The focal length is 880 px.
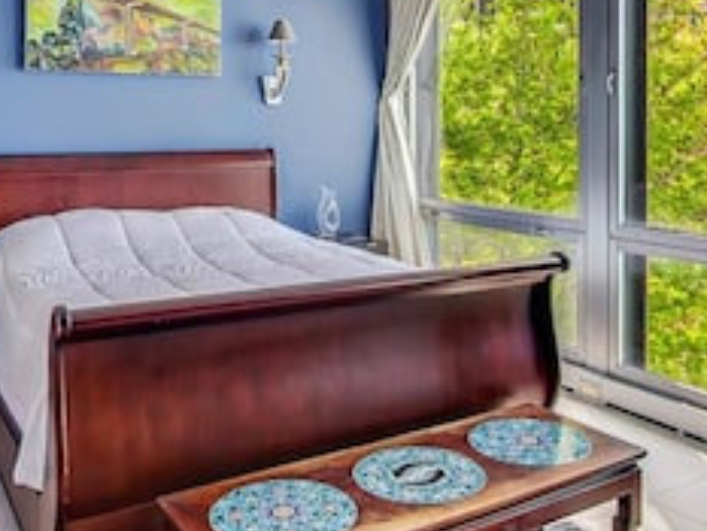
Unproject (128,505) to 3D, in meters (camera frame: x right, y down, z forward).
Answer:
(-0.57, 0.58, 2.35)

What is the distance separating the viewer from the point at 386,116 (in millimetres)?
5168

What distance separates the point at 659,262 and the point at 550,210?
662mm

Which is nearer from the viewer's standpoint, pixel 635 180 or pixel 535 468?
pixel 535 468

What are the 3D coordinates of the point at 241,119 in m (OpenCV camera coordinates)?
(-0.62, -0.81, 4.78)

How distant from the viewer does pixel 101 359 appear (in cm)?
227

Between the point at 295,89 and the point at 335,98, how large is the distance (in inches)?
10.7

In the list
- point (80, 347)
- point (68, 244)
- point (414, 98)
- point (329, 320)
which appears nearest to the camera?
point (80, 347)

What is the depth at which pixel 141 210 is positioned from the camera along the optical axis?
4350mm

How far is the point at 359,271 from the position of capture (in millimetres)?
3566

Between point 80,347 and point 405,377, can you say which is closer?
point 80,347

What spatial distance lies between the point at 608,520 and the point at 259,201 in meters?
2.48

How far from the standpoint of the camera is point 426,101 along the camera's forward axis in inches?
204

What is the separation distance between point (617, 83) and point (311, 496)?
8.11 ft

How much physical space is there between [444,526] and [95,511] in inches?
33.6

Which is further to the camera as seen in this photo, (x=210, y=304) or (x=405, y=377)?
(x=405, y=377)

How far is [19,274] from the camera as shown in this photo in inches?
136

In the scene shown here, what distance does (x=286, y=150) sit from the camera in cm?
497

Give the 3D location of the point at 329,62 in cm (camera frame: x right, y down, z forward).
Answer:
(-14, -120, 504)

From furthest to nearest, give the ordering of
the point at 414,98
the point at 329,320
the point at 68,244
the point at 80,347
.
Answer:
the point at 414,98, the point at 68,244, the point at 329,320, the point at 80,347

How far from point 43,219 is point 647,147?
270 cm

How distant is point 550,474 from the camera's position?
2.36 meters

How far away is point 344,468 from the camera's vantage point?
241cm
